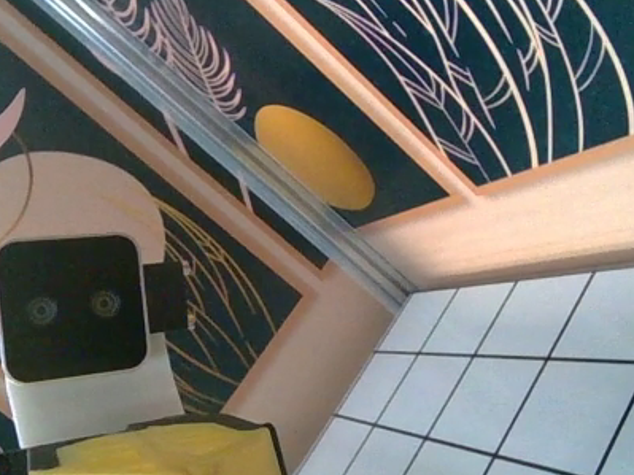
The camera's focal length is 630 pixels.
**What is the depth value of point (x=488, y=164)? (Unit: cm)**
61.2

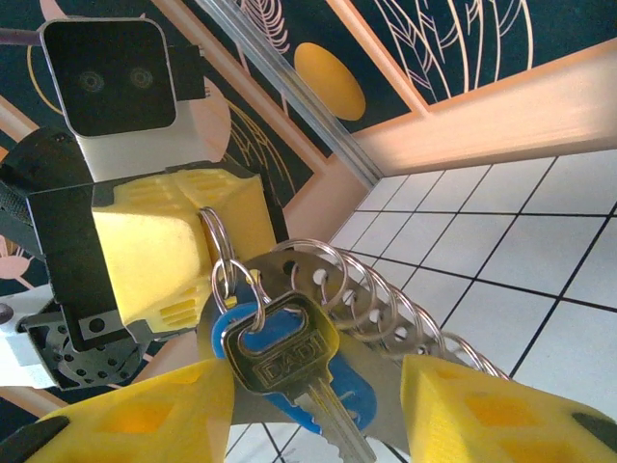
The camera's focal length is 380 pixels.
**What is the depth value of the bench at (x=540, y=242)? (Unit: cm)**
40.3

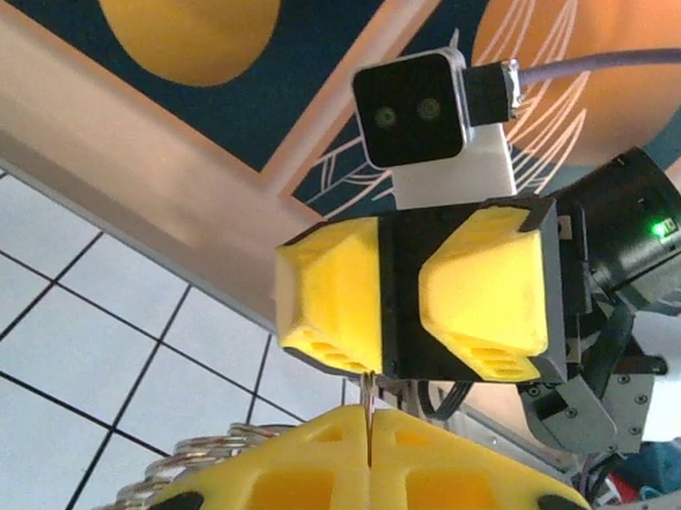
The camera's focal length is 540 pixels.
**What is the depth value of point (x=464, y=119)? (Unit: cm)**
20.4

